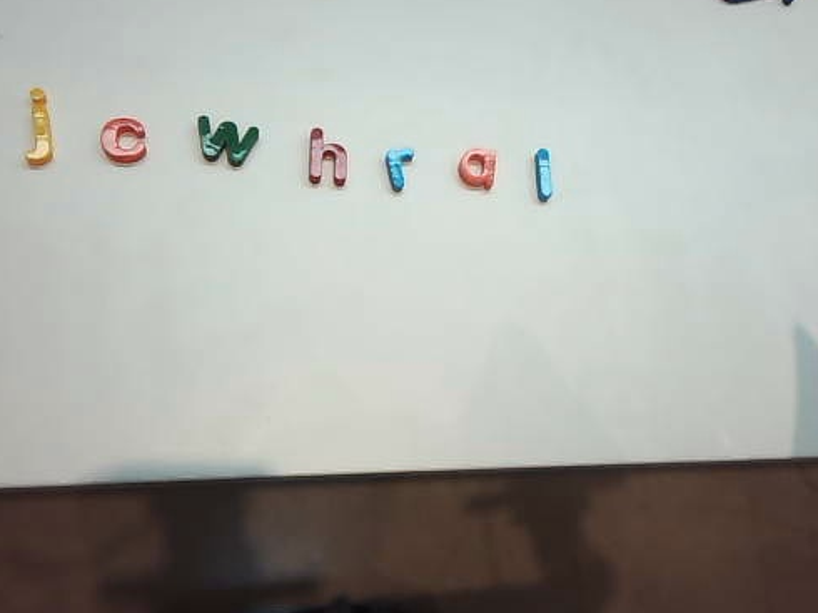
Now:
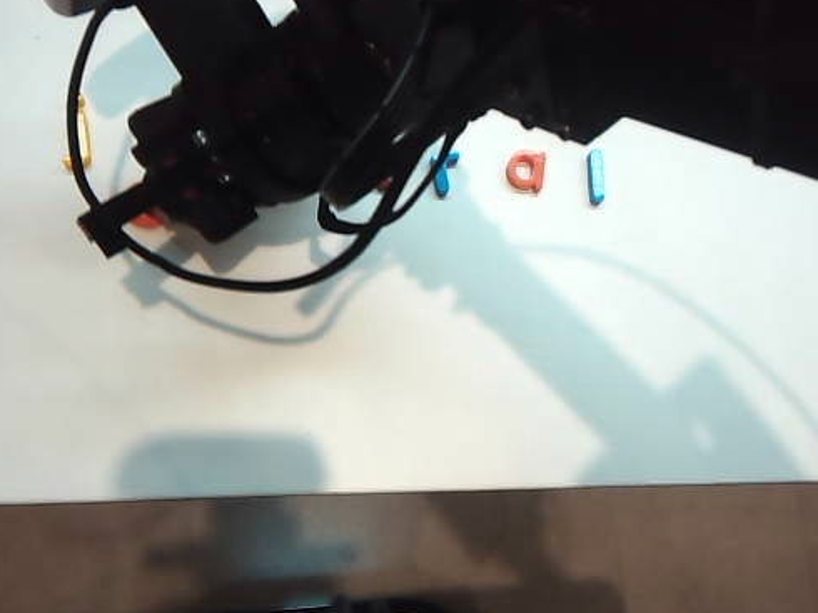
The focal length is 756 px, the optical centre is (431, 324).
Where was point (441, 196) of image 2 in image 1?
[397, 191]
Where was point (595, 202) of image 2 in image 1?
[543, 199]
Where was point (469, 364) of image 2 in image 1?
[426, 351]
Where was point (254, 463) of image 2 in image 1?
[214, 447]
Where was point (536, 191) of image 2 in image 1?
[487, 187]
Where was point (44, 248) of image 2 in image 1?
[2, 235]
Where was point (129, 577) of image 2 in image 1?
[84, 587]
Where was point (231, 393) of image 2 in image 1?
[191, 378]
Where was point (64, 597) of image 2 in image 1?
[17, 608]
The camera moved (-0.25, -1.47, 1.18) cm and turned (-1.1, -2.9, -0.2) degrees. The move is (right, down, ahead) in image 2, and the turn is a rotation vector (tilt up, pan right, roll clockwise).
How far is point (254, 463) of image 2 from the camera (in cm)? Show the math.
In image 1: (214, 447)
Lens distortion: small
Without the rotation = (214, 447) rotated by (1.1, 2.9, 0.2) degrees = (255, 430)
Shift in y = 430 - 463 = -33 px
Pixels from centre = 430 - 324 = 106 px
Depth = (focal length × move down - pixels from centre × move ahead) / shift = (756 × (-1.47) - 106 × 1.18) / (-33) = (-1111.32 - 125.08) / (-33) = -1236.4 / (-33) = 37.5 cm
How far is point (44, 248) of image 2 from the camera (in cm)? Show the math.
In image 1: (2, 235)
Lens distortion: small
Without the rotation = (2, 235) rotated by (1.1, 2.9, 0.2) degrees = (51, 221)
Shift in y = 221 - 248 = -27 px
Pixels from centre = 221 - 324 = -103 px
Depth = (focal length × move down - pixels from centre × move ahead) / shift = (756 × (-1.47) - (-103) × 1.18) / (-27) = (-1111.32 - (-121.54)) / (-27) = -989.78 / (-27) = 36.7 cm
